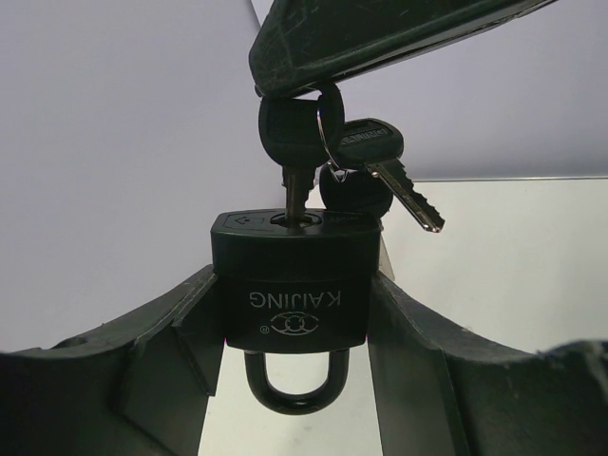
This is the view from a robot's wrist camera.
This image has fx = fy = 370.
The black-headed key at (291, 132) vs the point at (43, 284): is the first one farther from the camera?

no

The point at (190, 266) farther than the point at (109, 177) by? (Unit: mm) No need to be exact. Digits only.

118

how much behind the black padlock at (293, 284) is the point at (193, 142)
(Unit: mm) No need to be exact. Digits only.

483

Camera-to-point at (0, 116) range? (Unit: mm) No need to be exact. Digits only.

394

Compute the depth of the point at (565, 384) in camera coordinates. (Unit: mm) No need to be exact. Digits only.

36

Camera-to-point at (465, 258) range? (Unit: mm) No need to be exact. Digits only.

494

